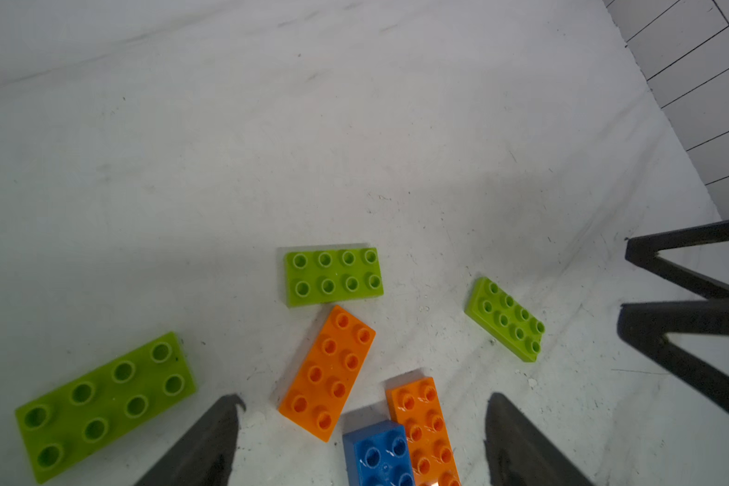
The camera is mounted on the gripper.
Say how far the tool tip is from the orange brick seen at column 320, row 389.
(A) 9 centimetres
(B) 13 centimetres
(A)
Is the lime-green brick seen at column 109, row 401 still farther away than 1.9 centimetres along the line the tool tip is pointing?
(A) Yes
(B) No
(A)
To aim at the blue brick seen at column 376, row 445, where should the TCP go, across and up or down?
(A) 2 centimetres to the right, then 9 centimetres down
(B) 2 centimetres to the right, then 9 centimetres up
(A)
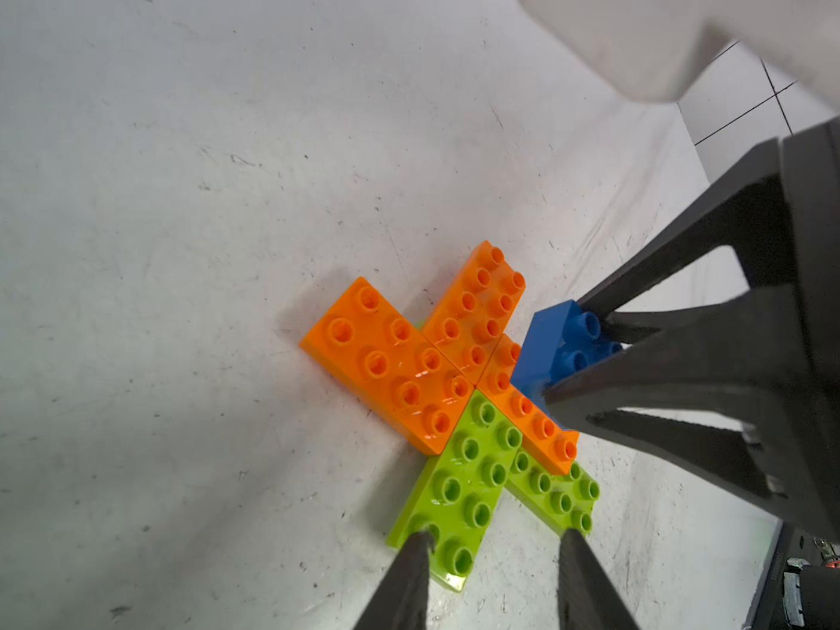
Say how far the tool tip is from the blue brick seen at column 564, row 345.
(A) 7 centimetres
(B) 3 centimetres
(A)
Is the orange brick seen at column 365, row 342 still farther away than 3 centimetres along the line the tool tip is pointing?
(A) Yes
(B) No
(A)
To aim at the orange brick seen at column 365, row 342, where should the TCP go, across and up or down?
(A) 4 centimetres to the left, then 2 centimetres up
(B) 4 centimetres to the right, then 2 centimetres up
(A)
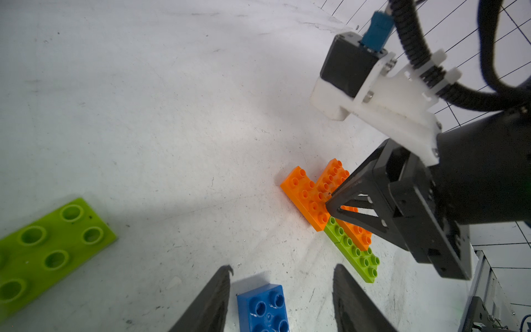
Say how far the tool tip is from the blue brick seen at column 262, row 315.
(A) 12 centimetres
(B) 3 centimetres
(C) 6 centimetres
(D) 1 centimetre
(C)
Is the lime-green brick seen at column 364, row 261 still farther away than 3 centimetres along the line the tool tip is pointing?
(A) No
(B) Yes
(B)
